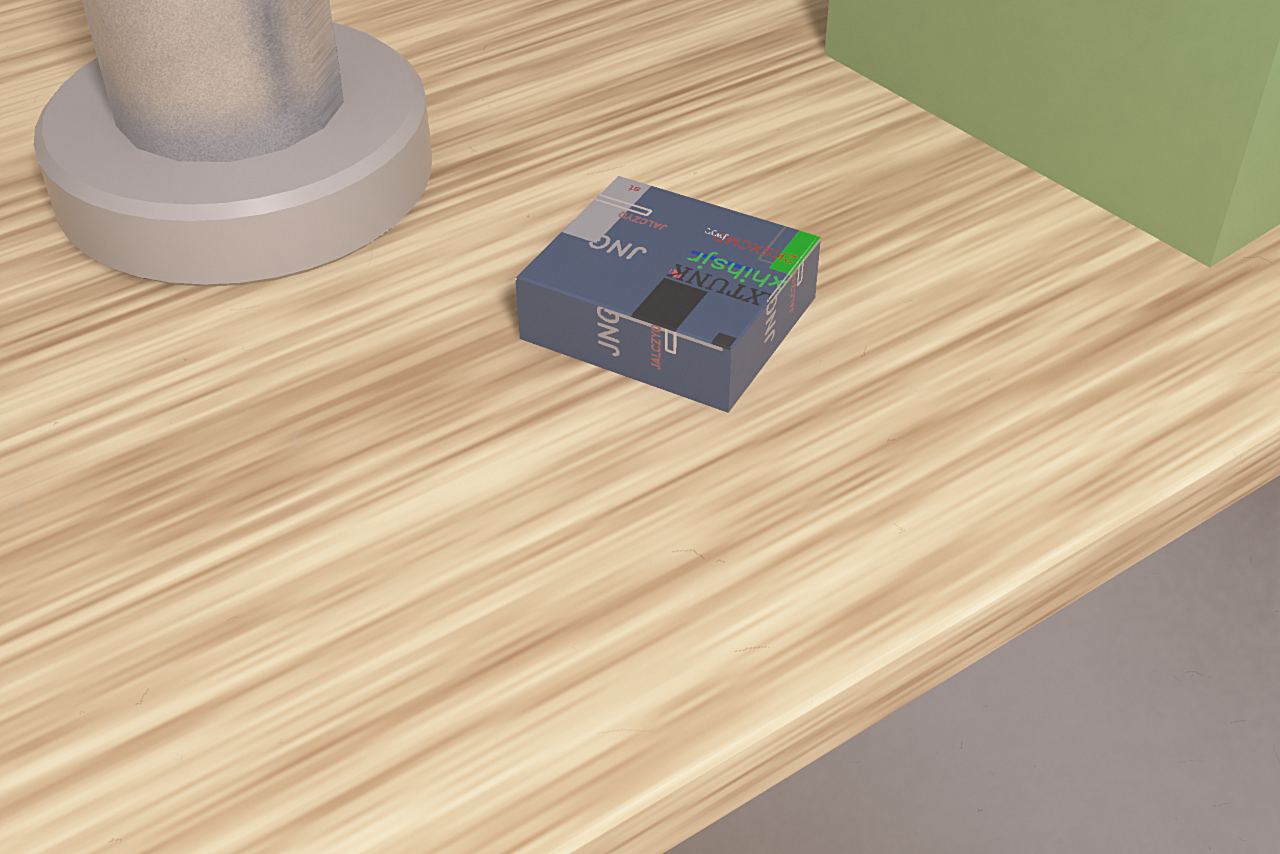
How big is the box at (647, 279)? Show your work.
True size ~ 8.6 cm
Endpoints: (549, 245), (790, 330)
Size in pixels = sqrt((790 - 549)**2 + (330 - 245)**2) = 256 px
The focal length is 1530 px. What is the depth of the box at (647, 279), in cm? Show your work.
Distance from the camera = focal length * true size / size in pixels = 1530 * 8.6 / 256 = 51.4 cm
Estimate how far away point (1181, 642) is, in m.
1.442
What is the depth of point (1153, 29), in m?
0.525
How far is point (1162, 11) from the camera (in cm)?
51.9
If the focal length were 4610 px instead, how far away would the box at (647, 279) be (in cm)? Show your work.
Distance from the camera = focal length * true size / size in pixels = 4610 * 8.6 / 256 = 154.9 cm
